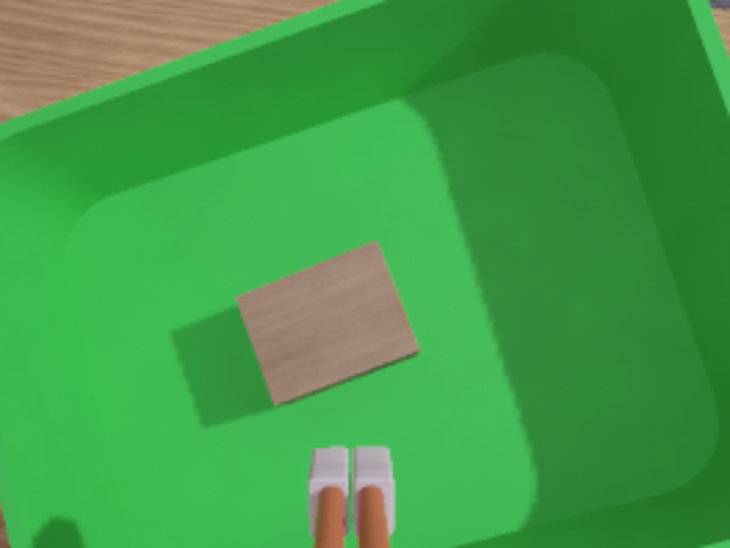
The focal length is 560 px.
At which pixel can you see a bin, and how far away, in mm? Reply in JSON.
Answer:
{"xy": [510, 250], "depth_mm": 289}

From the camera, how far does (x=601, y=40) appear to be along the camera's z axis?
0.286m

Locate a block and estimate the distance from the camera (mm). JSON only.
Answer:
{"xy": [327, 325], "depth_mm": 252}

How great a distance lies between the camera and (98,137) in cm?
26.1

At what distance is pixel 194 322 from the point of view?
0.295 m

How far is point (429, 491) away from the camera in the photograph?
0.267m

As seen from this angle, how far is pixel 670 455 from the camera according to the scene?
0.860 feet

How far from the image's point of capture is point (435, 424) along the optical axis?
27.4 centimetres

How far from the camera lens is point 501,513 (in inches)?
10.31

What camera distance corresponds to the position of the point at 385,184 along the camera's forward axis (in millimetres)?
302

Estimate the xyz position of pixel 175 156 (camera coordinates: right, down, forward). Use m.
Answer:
(-0.098, -0.058, 0.297)

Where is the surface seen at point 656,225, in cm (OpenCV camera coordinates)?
(14.1, -2.1, 28.5)
